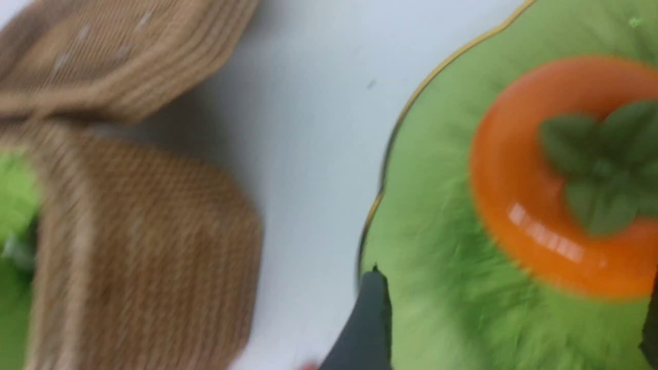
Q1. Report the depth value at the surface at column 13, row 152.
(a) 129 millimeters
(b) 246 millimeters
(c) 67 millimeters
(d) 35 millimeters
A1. b

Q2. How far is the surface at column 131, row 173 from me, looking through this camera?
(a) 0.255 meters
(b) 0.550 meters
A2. a

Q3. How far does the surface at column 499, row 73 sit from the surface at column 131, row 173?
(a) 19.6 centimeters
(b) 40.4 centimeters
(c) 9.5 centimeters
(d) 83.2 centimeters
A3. a

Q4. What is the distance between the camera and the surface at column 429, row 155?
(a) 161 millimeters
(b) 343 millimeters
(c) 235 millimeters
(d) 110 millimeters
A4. c

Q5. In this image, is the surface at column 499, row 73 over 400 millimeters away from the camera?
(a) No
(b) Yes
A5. a

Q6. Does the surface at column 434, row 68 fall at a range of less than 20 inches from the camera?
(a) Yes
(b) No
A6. a

